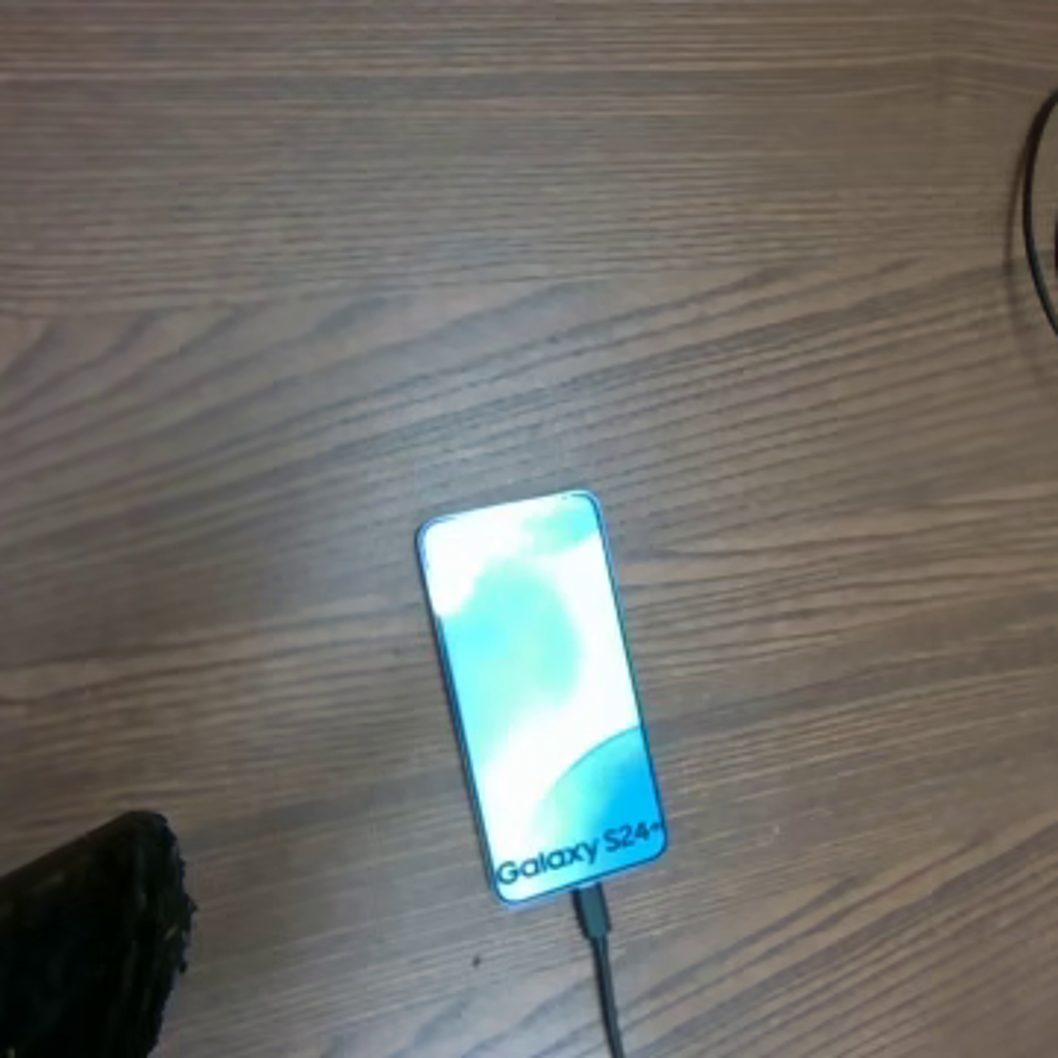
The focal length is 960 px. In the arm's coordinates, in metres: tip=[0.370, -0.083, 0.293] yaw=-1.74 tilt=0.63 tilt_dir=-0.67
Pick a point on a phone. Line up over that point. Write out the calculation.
Phone: at (515, 556)
Spot straight below the gripper: (394, 676)
Error right in the picture ≈ 0.046 m
Error up in the picture ≈ 0.048 m
Picture right, in the arm's axes = (cos(yaw), sin(yaw)) = (cos(-1.74), sin(-1.74)) = (-0.168, -0.986)
Picture up, in the arm's axes = (-sin(yaw), cos(yaw)) = (0.986, -0.168)
Move = error right · picture right + error up · picture up = 0.046 · (-0.168, -0.986) + 0.048 · (0.986, -0.168) = (0.040, -0.053) m
New position = tip + move = (0.370, -0.083) + (0.040, -0.053) = (0.410, -0.136) m
Length of the move = √(0.040² + (-0.053)²) = 0.066 m
Lined up to begin with (within 0.02 m)? 0.066 ≥ 0.02, so no
